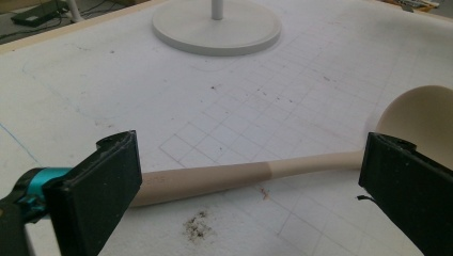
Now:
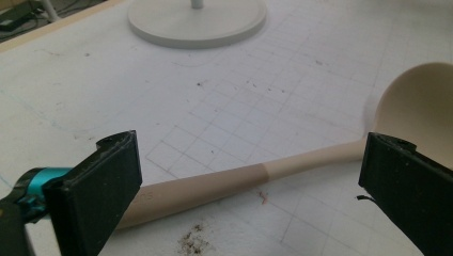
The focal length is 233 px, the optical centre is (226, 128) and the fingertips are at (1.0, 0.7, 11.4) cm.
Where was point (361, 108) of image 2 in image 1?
[363, 123]
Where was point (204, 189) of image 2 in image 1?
[211, 179]
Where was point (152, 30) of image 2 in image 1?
[173, 35]
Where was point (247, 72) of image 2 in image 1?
[258, 80]
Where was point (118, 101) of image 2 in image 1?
[137, 96]
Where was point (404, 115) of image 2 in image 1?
[402, 132]
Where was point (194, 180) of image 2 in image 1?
[203, 171]
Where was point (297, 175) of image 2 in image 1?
[298, 177]
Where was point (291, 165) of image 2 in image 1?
[292, 167]
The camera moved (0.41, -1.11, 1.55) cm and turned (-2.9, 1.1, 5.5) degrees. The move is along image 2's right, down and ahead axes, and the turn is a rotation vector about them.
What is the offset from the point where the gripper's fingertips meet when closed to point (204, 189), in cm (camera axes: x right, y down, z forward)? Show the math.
Match in image 1: (211, 179)
Lens distortion: small
Corrected for the turn = (211, 179) rotated by (2.9, -1.1, -5.5) degrees = (211, 168)
Shift in y = 168 - 189 = -21 px
Pixels from centre = 168 - 128 = 40 px
Depth = (focal length * move down - pixels from centre * move ahead) / shift = (233 * (-1.11) - 40 * 1.55) / (-21) = (-258.63 - 62) / (-21) = -320.63 / (-21) = 15.3 cm
Right of the camera = (x - centre x) * depth / focal length = (204 - 226) * 15.3 / 233 = -1.4 cm
Down from the camera = (y - centre y) * depth / focal length = (189 - 128) * 15.3 / 233 = 4.0 cm
From the fingertips = (right, down, depth) - fingertips = (-1.4, 4.0, 15.3) - (1.0, 0.7, 11.4) = (-2.4, 3.3, 3.9) cm
Between the fingers? no
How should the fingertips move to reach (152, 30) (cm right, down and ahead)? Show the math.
Match in image 1: (173, 35)
Lens distortion: small
Corrected for the turn = (173, 35) rotated by (2.9, -1.1, -5.5) degrees = (158, 26)
Shift in x = 158 - 152 = 6 px, too small to triangulate
Depth by eye ≈ 30.7 cm
Right of the camera ≈ -9.9 cm
Down from the camera ≈ -13.0 cm
From the fingertips = (right, down, depth) - fingertips = (-9.9, -13.0, 30.7) - (1.0, 0.7, 11.4) = (-10.9, -13.7, 19.3) cm
Between the fingers? no
